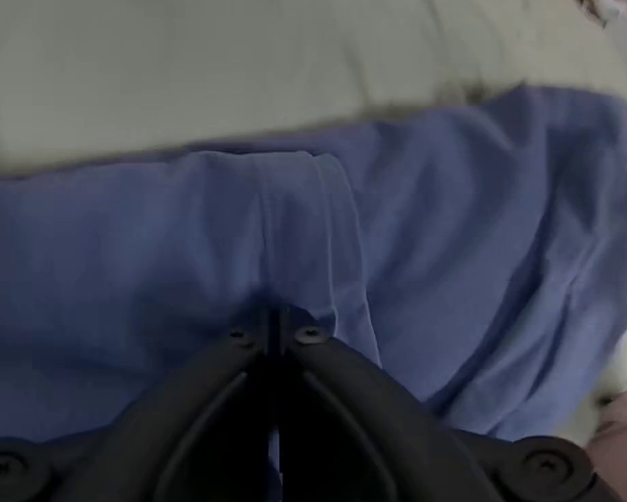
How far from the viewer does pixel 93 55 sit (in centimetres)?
10.8

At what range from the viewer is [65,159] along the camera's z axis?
0.100 m

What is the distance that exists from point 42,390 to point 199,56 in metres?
0.126

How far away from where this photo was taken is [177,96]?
12.1 centimetres

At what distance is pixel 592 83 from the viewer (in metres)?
0.345

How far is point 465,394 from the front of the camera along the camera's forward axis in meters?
0.155

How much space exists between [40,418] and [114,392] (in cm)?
2.5

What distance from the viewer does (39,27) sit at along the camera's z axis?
0.325 ft

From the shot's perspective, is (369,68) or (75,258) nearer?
(75,258)

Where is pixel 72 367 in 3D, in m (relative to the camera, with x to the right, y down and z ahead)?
(-0.067, 0.038, 0.097)

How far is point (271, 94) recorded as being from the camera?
0.454 ft

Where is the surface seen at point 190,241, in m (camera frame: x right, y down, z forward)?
(-0.037, -0.002, 0.114)

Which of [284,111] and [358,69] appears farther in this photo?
[358,69]

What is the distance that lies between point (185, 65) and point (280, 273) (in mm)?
82

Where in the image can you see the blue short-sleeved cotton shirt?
(15,287)

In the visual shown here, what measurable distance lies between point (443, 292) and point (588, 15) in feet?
2.227

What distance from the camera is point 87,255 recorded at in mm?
100

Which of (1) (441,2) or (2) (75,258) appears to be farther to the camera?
(1) (441,2)
